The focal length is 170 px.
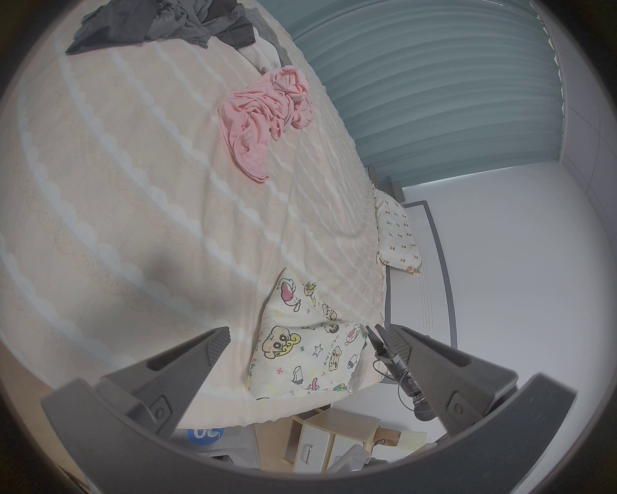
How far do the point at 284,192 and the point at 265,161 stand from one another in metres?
0.068

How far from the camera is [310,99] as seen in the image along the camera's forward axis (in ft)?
1.752

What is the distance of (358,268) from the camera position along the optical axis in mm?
621

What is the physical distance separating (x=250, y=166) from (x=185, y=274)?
18.5cm

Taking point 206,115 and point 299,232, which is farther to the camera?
point 299,232

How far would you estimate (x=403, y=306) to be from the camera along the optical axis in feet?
3.293

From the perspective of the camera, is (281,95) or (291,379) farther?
(281,95)

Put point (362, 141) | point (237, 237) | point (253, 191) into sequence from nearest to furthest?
point (237, 237)
point (253, 191)
point (362, 141)

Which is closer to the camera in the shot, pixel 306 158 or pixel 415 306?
pixel 306 158

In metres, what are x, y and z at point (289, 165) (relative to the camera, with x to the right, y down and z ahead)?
(-0.040, -0.176, 0.336)

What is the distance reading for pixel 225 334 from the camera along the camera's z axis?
8.4 cm

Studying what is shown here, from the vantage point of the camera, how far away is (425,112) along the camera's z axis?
36.21 inches

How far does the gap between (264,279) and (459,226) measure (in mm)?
1550

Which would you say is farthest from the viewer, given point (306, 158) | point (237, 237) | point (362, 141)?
point (362, 141)

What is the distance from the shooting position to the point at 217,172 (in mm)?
198

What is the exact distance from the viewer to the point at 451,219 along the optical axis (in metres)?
1.119

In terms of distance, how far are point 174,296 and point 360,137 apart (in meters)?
1.635

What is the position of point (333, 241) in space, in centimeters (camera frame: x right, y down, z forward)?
(7.2, -1.6, 45.6)

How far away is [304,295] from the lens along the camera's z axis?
0.277 metres

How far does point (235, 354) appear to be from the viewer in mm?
176

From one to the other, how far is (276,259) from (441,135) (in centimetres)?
176.3

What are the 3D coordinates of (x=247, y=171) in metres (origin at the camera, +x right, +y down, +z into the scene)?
(-0.093, -0.117, 0.236)

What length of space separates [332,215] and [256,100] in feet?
1.134
